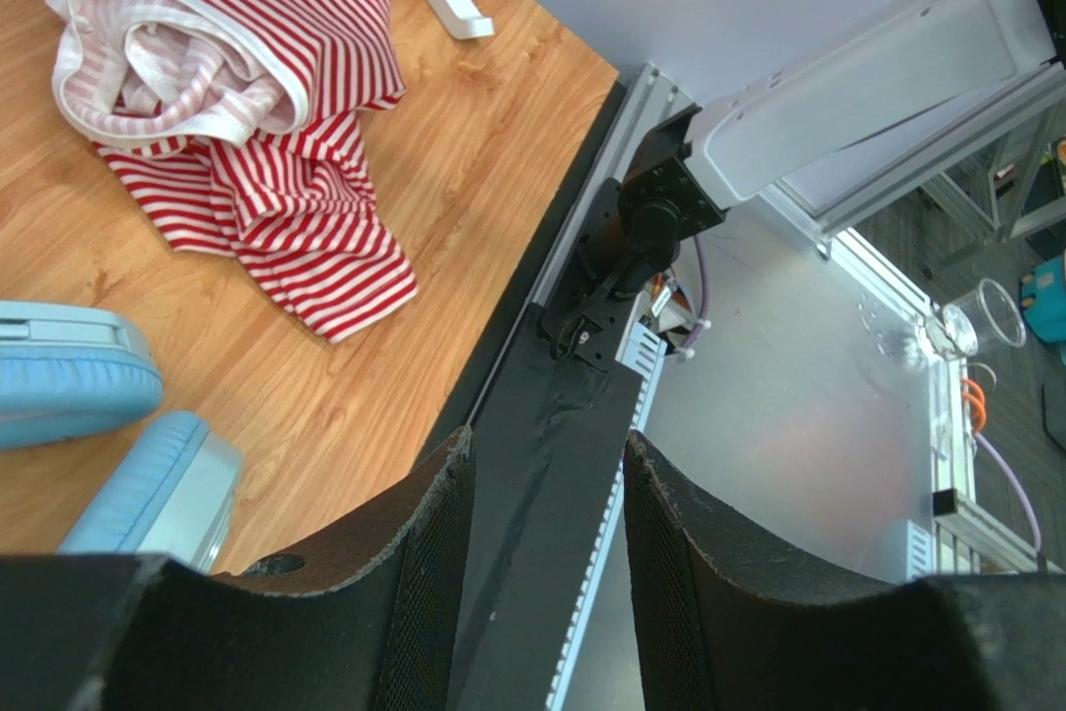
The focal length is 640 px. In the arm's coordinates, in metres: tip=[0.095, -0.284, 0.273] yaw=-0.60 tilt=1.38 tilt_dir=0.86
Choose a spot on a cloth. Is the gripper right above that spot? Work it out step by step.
Cloth: pixel (211, 90)
Spot straight below the gripper: (313, 583)
Offset right in the image ≈ -0.114 m
Offset up in the image ≈ 0.242 m
Image right, in the arm's axes = (cos(yaw), sin(yaw)) = (cos(-0.60), sin(-0.60)) = (0.825, -0.565)
Image up, in the arm's axes = (-sin(yaw), cos(yaw)) = (0.565, 0.825)
Move = offset right × image right + offset up × image up = -0.114 × (0.825, -0.565) + 0.242 × (0.565, 0.825) = (0.043, 0.264) m
Goal = tip + move = (0.095, -0.284) + (0.043, 0.264) = (0.138, -0.020) m
Distance to move = √(0.043² + 0.264²) = 0.267 m
Lined up (within 0.02 m)? 0.267 ≥ 0.02, so no
